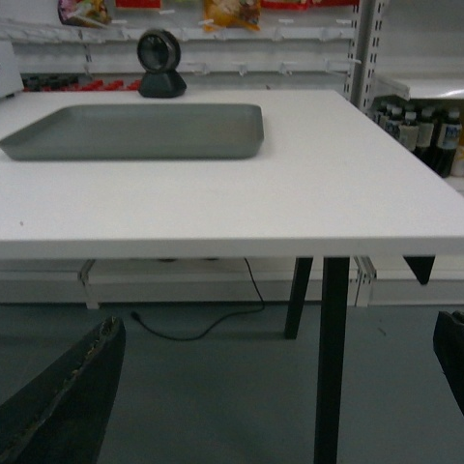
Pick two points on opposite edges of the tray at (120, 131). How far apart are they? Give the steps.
True size ≈ 35.5 cm
Edges: (13, 132), (262, 130)
Size in pixels = √((262 − 13)² + (132 − 130)²) = 249 px
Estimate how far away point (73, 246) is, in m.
0.329
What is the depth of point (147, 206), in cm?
38.5
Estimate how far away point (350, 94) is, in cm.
136.3
